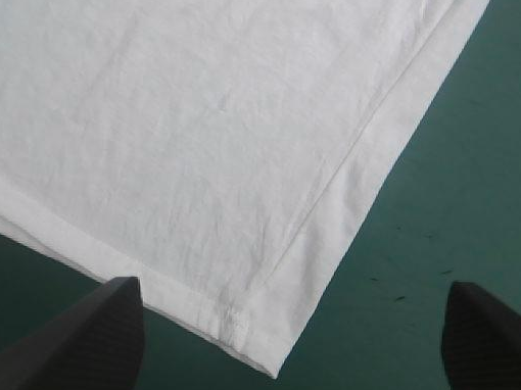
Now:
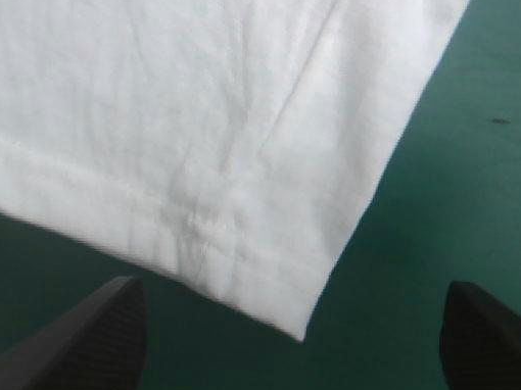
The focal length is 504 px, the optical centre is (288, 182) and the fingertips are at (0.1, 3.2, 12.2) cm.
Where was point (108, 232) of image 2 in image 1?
[188, 316]
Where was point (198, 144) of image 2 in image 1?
[236, 276]
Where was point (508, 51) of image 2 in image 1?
[377, 248]
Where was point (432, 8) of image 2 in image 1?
[345, 228]
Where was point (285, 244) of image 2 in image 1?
[272, 329]
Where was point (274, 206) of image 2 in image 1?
[268, 309]
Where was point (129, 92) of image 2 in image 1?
[208, 249]
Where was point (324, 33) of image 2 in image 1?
[298, 233]
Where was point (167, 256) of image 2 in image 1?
[214, 330]
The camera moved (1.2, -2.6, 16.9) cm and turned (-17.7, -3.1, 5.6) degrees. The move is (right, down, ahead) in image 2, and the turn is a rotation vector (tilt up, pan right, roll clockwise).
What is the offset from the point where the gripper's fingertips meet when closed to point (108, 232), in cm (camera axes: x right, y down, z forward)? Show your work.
In image 1: (188, 316)
Lens distortion: small
Without the rotation = (188, 316) rotated by (17.7, 3.1, -5.6) degrees = (225, 164)
Parallax in x = 225 − 108 = 117 px
Pixels from centre = 225 − 288 = -63 px
Depth = (focal length × move right − pixels from centre × move ahead) ÷ parallax = (504 × 1.2 − (-63) × 16.9) ÷ 117 = (604.8 − (-1064.7)) ÷ 117 = 1669.5 ÷ 117 = 14.3 cm
Right of the camera = (x − centre x) × depth ÷ focal length = (108 − 288) × 14.3 ÷ 504 = -5.1 cm
Down from the camera = (y − centre y) × depth ÷ focal length = (232 − 182) × 14.3 ÷ 504 = 1.4 cm
From the fingertips = (right, down, depth) − fingertips = (-5.1, 1.4, 14.3) − (0.1, 3.2, 12.2) = (-5.2, -1.8, 2.1) cm
Between the fingers? no
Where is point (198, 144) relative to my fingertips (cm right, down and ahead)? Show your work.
In image 1: (236, 276)
Lens distortion: small
Without the rotation = (236, 276) rotated by (17.7, 3.1, -5.6) degrees = (266, 122)
Parallax in x = 266 − 198 = 68 px
Pixels from centre = 266 − 288 = -22 px
Depth = (focal length × move right − pixels from centre × move ahead) ÷ parallax = (504 × 1.2 − (-22) × 16.9) ÷ 68 = (604.8 − (-371.8)) ÷ 68 = 976.6 ÷ 68 = 14.4 cm
Right of the camera = (x − centre x) × depth ÷ focal length = (198 − 288) × 14.4 ÷ 504 = -2.6 cm
Down from the camera = (y − centre y) × depth ÷ focal length = (144 − 182) × 14.4 ÷ 504 = -1.1 cm
From the fingertips = (right, down, depth) − fingertips = (-2.6, -1.1, 14.4) − (0.1, 3.2, 12.2) = (-2.7, -4.3, 2.2) cm
Between the fingers? no
